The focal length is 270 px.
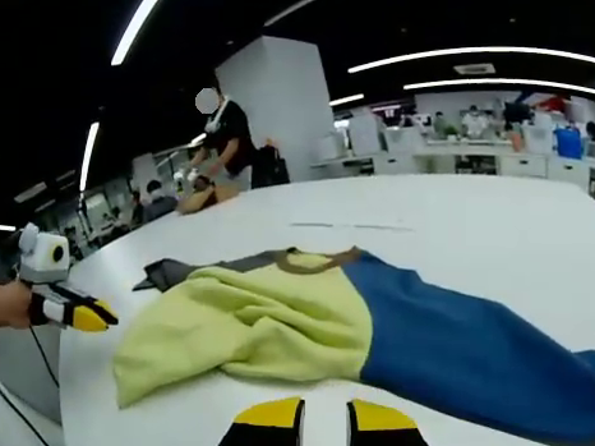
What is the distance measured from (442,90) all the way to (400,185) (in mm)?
5606

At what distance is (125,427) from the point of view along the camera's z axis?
153 millimetres

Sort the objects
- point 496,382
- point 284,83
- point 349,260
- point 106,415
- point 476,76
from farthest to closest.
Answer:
point 476,76 > point 284,83 > point 349,260 > point 106,415 > point 496,382

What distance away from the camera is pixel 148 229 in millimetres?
1349

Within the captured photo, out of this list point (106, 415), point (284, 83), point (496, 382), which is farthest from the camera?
point (284, 83)

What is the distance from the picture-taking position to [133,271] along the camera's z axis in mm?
625

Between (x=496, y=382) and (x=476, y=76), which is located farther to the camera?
(x=476, y=76)

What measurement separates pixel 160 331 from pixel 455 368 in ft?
0.89

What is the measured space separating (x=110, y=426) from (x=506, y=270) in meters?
0.46

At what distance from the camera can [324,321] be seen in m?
0.23

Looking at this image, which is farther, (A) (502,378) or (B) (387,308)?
(B) (387,308)

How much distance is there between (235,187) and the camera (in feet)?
5.15

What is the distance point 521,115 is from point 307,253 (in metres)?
6.24

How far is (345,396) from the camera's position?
16.2cm

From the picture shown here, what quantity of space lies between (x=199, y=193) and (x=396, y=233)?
4.181 feet

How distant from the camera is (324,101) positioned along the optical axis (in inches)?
134.56

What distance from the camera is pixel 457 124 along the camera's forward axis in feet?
15.56

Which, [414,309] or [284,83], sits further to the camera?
[284,83]

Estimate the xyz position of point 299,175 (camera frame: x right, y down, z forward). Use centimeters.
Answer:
(1.8, -54.5, 309.2)

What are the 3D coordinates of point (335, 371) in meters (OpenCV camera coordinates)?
(0.027, 0.110, 0.180)

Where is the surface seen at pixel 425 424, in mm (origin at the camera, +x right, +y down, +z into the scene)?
(79, 122, 119)

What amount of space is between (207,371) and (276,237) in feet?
1.22

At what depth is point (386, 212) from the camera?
56.7 centimetres
